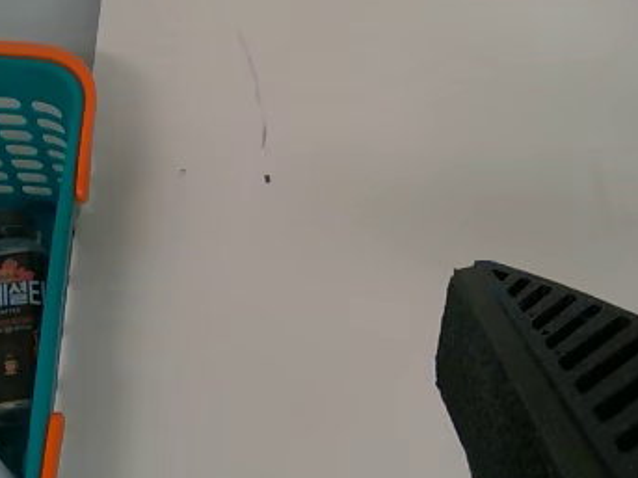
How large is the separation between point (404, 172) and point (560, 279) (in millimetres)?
123

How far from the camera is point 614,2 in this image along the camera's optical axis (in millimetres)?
596

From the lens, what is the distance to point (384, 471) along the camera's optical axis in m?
0.43

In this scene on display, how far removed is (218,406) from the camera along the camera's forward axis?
428 mm

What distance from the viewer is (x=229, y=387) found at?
0.43 meters

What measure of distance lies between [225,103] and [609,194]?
27.3 cm

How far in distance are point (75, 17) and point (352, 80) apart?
28.1cm

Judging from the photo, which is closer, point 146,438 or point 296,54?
point 146,438

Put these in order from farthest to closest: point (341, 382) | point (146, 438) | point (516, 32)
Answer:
point (516, 32), point (341, 382), point (146, 438)

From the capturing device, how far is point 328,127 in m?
0.52

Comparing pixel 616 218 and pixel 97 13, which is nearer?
pixel 616 218

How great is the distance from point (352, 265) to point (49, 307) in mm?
194

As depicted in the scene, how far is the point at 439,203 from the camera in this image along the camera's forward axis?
50.4 centimetres

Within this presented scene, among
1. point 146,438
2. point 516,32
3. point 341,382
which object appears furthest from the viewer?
point 516,32

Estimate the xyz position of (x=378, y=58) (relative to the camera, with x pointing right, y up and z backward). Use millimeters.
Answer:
(43, 135, -548)

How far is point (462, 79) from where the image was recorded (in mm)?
549

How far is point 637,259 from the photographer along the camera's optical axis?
504mm

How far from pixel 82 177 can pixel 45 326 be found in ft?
0.30

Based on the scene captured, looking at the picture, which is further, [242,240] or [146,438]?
[242,240]

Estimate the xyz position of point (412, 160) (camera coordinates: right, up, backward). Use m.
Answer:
(0.063, 0.055, -0.515)

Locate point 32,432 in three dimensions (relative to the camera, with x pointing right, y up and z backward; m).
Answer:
(-0.142, -0.097, -0.349)

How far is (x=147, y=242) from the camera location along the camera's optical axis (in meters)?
0.47

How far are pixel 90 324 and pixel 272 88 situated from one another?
8.43 inches
